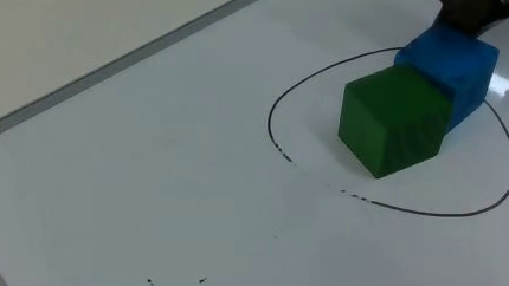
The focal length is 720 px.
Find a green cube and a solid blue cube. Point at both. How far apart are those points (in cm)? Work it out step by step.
Green cube: at (397, 114), depth: about 46.6 cm
Solid blue cube: at (459, 63), depth: about 48.6 cm
Gap across the image: about 6.0 cm
Depth gap = 48.6 - 46.6 = 2.0 cm
Straight-line distance = sqrt(gap across the image^2 + depth gap^2) = sqrt(6.0^2 + 2.0^2) = 6.3 cm
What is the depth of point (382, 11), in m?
0.619
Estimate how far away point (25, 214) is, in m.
0.513
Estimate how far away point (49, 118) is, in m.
0.577
